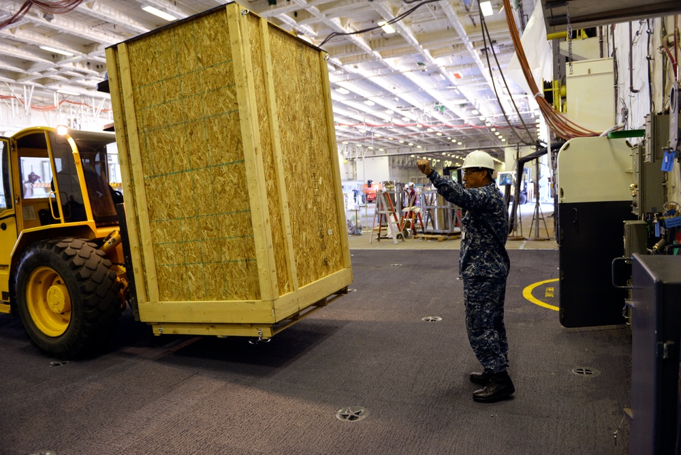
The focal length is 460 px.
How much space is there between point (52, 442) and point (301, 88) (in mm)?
3341

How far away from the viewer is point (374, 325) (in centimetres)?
509

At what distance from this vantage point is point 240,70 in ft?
11.3

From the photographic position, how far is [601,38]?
8.55 metres

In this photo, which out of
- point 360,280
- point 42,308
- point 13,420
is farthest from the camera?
point 360,280

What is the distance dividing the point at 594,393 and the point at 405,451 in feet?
5.15

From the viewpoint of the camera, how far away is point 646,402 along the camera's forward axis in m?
1.66

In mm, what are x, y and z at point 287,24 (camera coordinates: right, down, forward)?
(-1217, -4626, 10422)

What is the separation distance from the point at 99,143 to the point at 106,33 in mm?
7208

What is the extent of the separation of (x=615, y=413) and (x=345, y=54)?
11.7 m

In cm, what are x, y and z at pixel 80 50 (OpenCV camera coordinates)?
(-655, -446, 1151)

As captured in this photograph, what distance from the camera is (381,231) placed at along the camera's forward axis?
48.4 feet

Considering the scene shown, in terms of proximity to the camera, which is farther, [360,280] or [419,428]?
[360,280]

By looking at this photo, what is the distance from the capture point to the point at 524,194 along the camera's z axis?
906 inches

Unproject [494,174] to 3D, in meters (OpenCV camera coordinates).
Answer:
(1.30, -0.45, 3.87)

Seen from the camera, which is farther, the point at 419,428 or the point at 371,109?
the point at 371,109

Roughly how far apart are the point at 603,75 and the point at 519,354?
4.87 metres

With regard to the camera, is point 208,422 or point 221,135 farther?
point 221,135

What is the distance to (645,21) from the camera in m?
4.91

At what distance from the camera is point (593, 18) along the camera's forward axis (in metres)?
3.20

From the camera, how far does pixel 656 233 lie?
12.2 ft

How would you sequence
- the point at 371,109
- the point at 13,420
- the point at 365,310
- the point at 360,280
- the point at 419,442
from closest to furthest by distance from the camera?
1. the point at 419,442
2. the point at 13,420
3. the point at 365,310
4. the point at 360,280
5. the point at 371,109

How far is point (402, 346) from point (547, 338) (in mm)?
1415
